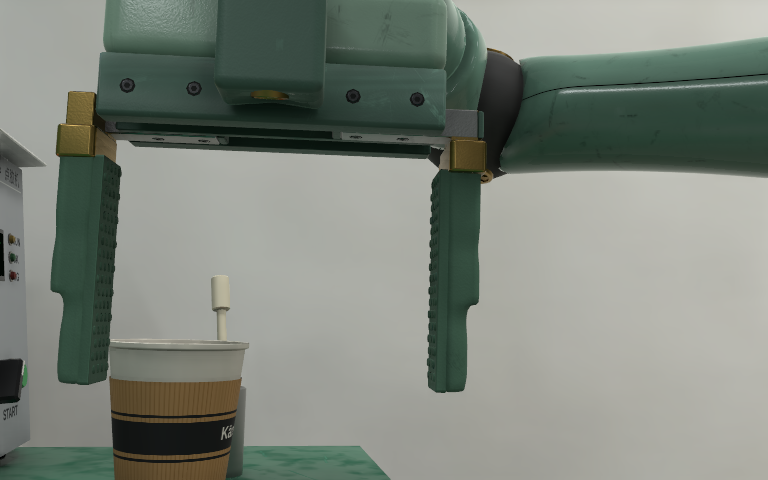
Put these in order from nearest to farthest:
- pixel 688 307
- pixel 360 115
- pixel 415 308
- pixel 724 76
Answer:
pixel 360 115 → pixel 724 76 → pixel 415 308 → pixel 688 307

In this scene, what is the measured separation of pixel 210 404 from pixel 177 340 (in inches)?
3.47

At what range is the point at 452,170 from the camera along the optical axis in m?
0.25

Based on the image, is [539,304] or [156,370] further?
[539,304]

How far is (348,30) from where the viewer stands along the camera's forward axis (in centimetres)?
23.8

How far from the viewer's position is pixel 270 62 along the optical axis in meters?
0.21

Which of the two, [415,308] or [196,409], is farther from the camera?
[415,308]

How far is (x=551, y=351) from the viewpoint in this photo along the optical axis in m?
1.03

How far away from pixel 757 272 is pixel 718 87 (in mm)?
806

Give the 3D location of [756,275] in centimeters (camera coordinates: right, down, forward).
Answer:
(56.0, 5.3, 110.6)

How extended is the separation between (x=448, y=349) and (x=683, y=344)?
93.4 cm

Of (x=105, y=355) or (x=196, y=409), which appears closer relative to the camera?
(x=105, y=355)

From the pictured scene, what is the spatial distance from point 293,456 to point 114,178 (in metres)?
0.50

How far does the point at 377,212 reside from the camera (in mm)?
1005

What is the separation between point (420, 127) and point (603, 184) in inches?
35.12

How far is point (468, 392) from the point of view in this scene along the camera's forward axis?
3.291 ft

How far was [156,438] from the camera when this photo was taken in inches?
17.14

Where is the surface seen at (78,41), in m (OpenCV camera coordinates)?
(-0.396, -0.257, 0.954)

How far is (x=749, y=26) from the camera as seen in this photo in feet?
3.77

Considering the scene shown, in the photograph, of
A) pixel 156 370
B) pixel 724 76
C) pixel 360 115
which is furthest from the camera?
pixel 156 370

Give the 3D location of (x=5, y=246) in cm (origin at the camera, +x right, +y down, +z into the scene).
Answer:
(-32.6, 0.6, 63.5)

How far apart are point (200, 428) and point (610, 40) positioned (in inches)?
35.28

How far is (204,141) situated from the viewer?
0.26 m
